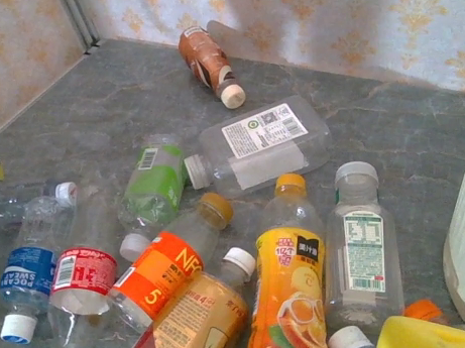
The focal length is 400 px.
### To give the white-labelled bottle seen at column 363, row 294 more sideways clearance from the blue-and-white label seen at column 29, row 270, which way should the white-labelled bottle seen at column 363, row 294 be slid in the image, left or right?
right

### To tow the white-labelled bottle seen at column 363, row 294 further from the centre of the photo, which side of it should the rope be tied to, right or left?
right

